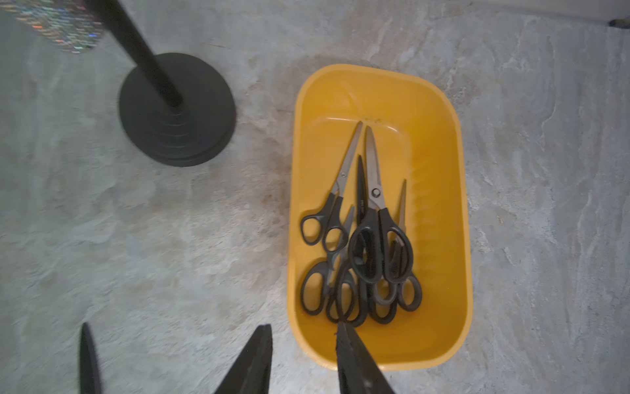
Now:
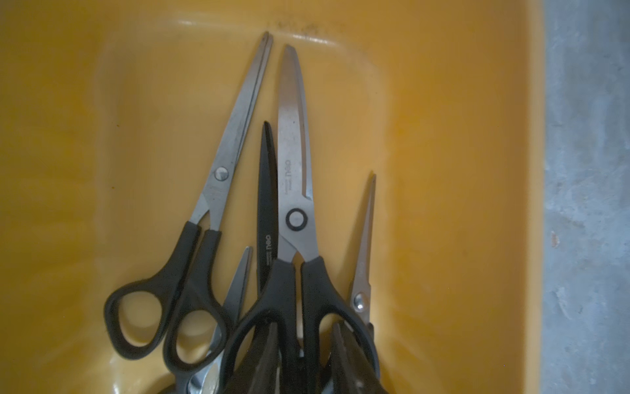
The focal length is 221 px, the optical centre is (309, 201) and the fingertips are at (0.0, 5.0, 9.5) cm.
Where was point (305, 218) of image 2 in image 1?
[379, 192]
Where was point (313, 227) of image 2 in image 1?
[382, 196]
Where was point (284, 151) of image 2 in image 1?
[369, 166]
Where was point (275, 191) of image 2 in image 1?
[365, 182]
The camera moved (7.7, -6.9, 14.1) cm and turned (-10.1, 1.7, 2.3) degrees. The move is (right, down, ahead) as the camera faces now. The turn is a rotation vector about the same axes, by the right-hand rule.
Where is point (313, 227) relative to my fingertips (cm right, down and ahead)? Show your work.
Same point in image 1: (382, 196)
Lens distortion: small, but non-square pixels can throw off triangulation
Depth by eye ≈ 9.1 cm
Right of the camera = (x − centre x) × depth ÷ focal length = (313 − 309) × 9.1 ÷ 221 = 0.2 cm
Down from the camera = (y − centre y) × depth ÷ focal length = (227 − 201) × 9.1 ÷ 221 = 1.1 cm
From the fingertips = (right, down, depth) − fingertips = (0.2, 1.1, 9.1) − (0.0, 5.0, 9.5) = (0.2, -3.9, -0.4) cm
Between the fingers? no
